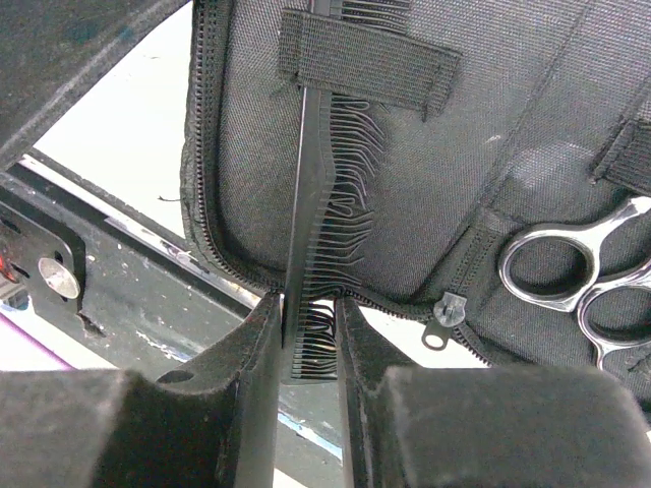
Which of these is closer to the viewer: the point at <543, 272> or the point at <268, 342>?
The point at <268, 342>

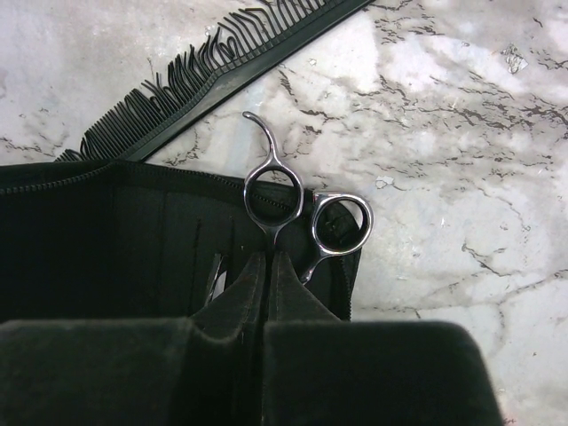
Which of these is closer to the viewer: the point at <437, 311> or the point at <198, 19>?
The point at <198, 19>

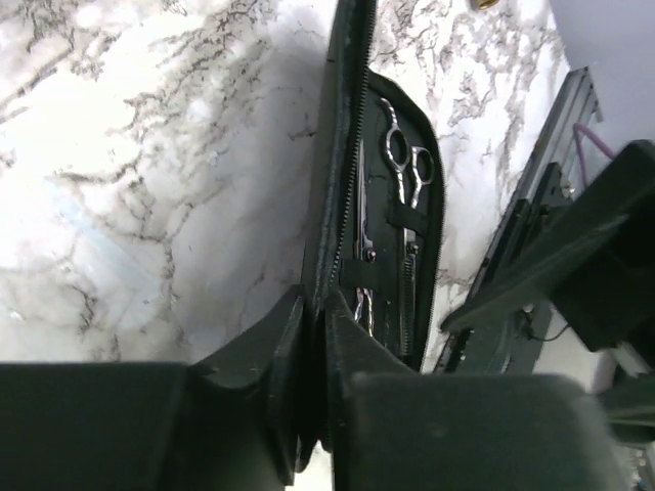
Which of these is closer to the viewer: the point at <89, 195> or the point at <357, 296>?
The point at <89, 195>

